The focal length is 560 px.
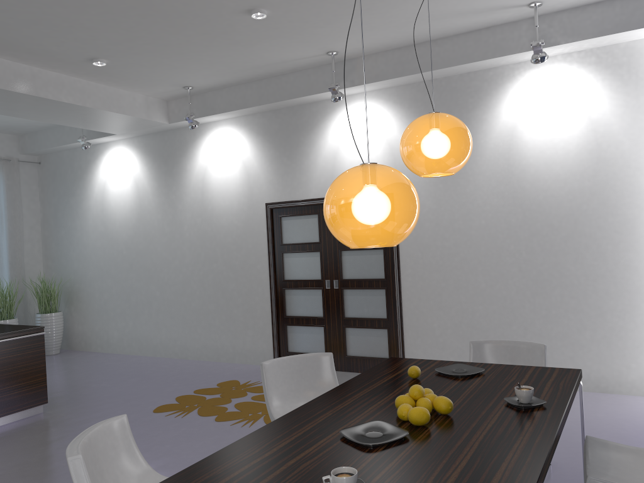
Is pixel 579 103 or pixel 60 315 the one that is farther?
pixel 60 315

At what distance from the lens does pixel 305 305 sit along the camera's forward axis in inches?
268

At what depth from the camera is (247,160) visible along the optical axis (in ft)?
23.4

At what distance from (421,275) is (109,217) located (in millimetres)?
4993

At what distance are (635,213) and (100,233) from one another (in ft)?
23.5

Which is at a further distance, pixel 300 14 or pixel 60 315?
pixel 60 315

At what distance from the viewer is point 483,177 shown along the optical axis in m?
5.68

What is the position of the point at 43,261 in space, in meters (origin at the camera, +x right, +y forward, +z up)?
(-4.64, 9.28, -0.34)

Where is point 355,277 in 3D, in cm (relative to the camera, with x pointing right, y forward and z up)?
(38, 647, -41)

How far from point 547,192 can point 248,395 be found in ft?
11.8

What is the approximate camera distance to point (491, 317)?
5678 millimetres

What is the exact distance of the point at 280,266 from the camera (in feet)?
22.8

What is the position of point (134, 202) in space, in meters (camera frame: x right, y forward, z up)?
(-2.75, 8.18, 0.57)

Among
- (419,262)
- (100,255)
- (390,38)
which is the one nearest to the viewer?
(390,38)

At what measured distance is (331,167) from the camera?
6.54 meters

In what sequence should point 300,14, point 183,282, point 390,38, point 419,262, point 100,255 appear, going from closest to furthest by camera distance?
point 300,14
point 390,38
point 419,262
point 183,282
point 100,255

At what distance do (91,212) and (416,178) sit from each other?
5287mm

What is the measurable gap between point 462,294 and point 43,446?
13.5 ft

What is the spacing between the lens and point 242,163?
718cm

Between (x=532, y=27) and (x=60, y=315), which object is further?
(x=60, y=315)

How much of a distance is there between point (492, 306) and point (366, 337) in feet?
4.93

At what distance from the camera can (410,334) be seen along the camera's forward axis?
6.11 metres

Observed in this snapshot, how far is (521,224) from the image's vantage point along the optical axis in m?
5.51
